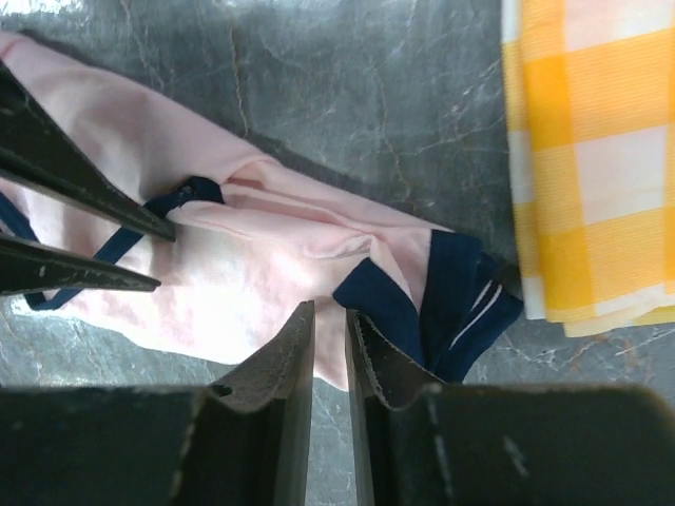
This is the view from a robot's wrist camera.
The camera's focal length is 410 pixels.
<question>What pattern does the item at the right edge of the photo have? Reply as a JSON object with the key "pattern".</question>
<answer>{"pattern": "checked"}</answer>
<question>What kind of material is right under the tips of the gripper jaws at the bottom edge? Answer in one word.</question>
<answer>Fabric</answer>
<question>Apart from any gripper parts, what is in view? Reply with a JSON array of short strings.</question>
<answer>["pink fabric with navy trim", "yellow and white cloth", "grey surface"]</answer>
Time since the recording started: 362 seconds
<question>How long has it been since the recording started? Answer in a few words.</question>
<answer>362 seconds</answer>
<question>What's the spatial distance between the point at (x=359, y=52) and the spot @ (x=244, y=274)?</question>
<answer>89 millimeters.</answer>
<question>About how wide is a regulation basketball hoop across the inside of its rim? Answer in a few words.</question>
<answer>About 18 inches (46 cm)</answer>
